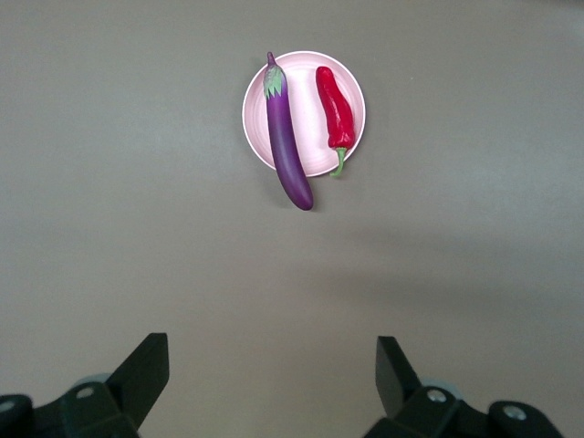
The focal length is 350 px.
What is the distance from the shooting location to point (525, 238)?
1.978 feet

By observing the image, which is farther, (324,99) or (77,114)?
(77,114)

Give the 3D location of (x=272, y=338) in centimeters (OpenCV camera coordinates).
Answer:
(-4.0, 20.9, 63.6)

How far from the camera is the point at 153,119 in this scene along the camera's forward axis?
23.63 inches

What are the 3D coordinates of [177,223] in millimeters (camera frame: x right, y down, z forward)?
(-205, 0, 619)

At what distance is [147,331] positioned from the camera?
642 millimetres

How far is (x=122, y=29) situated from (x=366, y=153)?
45.8 centimetres

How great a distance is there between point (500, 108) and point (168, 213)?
23.21 inches

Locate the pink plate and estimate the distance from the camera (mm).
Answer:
(307,119), 589 mm

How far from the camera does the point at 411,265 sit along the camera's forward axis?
614 mm

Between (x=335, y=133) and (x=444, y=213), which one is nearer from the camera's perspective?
(x=335, y=133)

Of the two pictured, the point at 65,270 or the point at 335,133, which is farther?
the point at 65,270

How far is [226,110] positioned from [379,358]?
533mm

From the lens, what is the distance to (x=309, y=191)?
55.6cm

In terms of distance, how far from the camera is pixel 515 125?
583 millimetres

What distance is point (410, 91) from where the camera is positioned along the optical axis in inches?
22.96

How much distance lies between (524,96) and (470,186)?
169 millimetres

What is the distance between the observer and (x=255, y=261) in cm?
62.2
